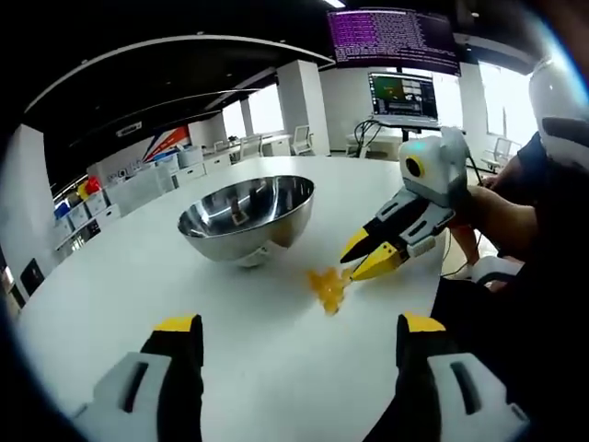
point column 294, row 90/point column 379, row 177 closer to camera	Point column 379, row 177.
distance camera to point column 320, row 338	0.16m.
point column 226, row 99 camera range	5.21m.
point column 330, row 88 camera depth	3.86m.
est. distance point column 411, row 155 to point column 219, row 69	4.77m.
